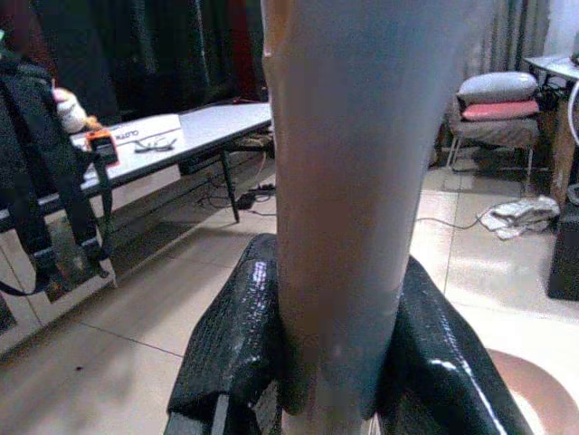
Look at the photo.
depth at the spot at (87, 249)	25.8 inches.
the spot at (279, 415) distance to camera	2.5 inches.
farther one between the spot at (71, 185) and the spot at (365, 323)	The spot at (71, 185).
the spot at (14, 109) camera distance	22.0 inches.
